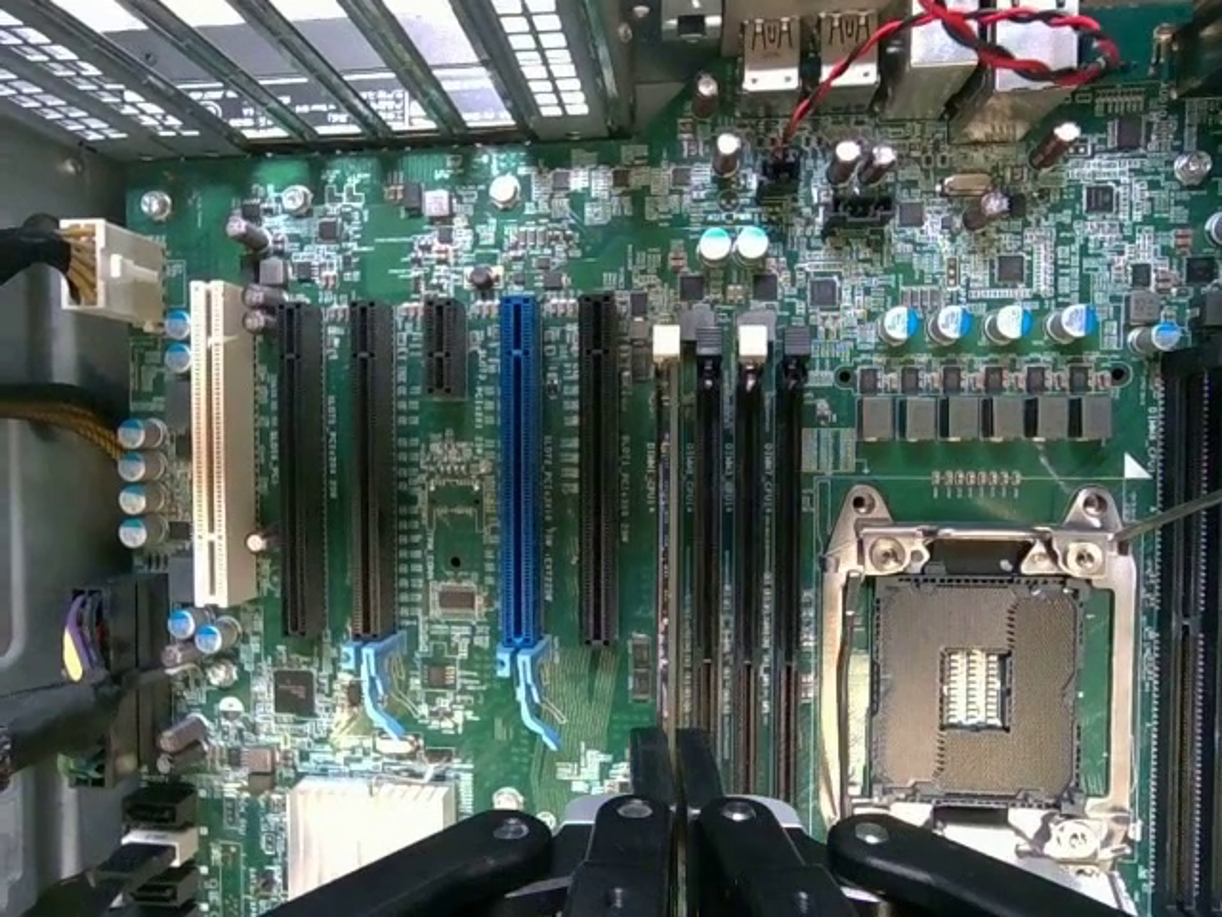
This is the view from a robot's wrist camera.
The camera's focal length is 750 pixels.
Looking at the empty processor socket, how wide is it in mm? Leave out the unit.
Answer: 49
From where this photo was taken, how far away is the empty processor socket in mm? Leave out the unit.
Answer: 191
